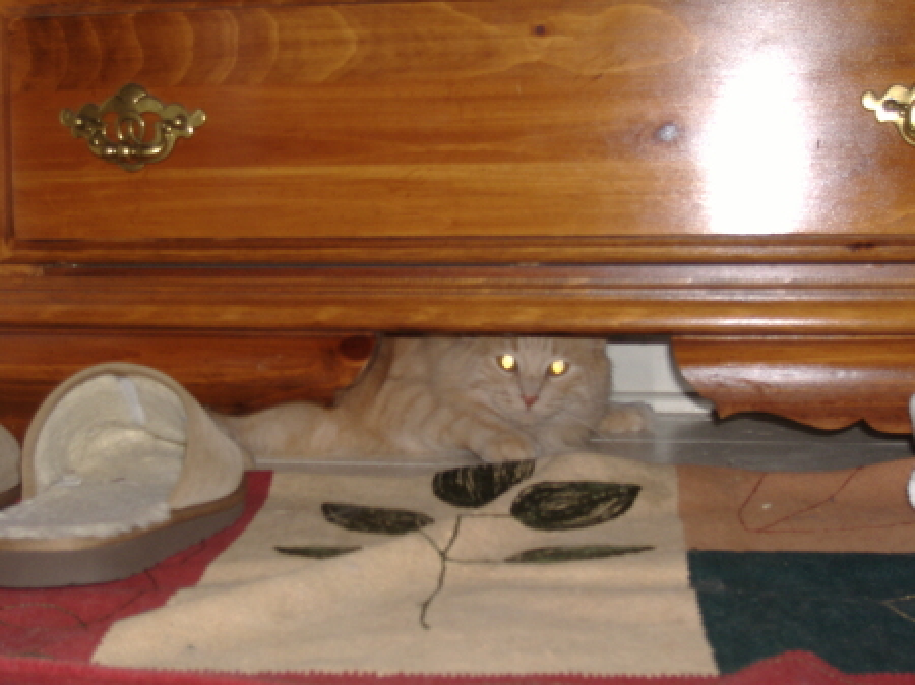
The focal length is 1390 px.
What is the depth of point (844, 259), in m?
0.928
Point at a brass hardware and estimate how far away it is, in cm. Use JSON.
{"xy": [133, 127], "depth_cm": 96.3}
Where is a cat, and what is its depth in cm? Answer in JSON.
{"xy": [454, 403], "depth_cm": 130.9}
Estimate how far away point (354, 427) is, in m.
1.302
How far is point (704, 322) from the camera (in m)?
0.940
